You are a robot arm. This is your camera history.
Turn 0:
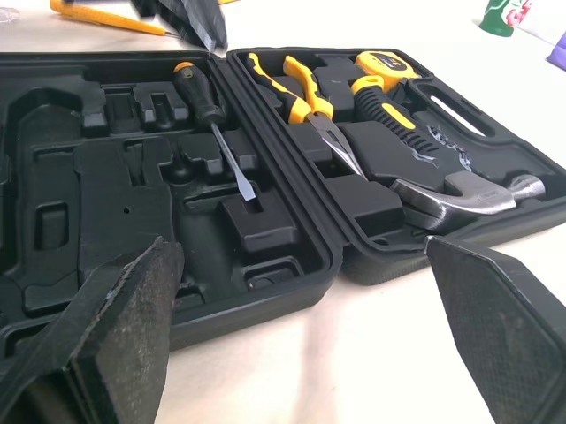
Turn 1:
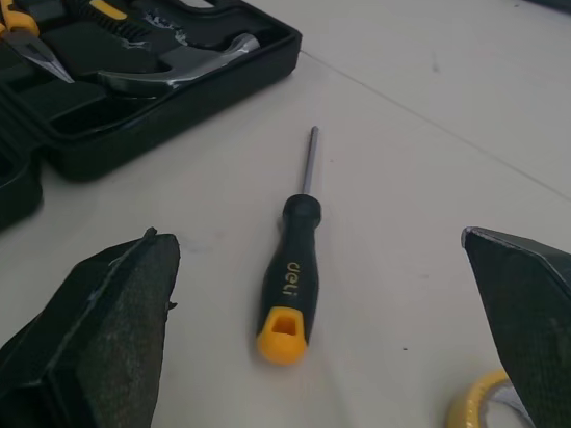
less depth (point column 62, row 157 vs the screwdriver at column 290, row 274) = The screwdriver at column 290, row 274
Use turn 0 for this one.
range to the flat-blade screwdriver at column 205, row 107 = 23.6 cm
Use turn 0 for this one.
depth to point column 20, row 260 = 15.2 cm
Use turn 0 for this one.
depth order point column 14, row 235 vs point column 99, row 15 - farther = Point column 99, row 15
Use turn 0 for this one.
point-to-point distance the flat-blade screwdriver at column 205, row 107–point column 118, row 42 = 18.5 cm
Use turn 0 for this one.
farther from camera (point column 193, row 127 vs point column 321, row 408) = Point column 193, row 127
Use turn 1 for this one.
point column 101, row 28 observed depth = 27.5 cm
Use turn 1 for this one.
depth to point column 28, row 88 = 24.2 cm
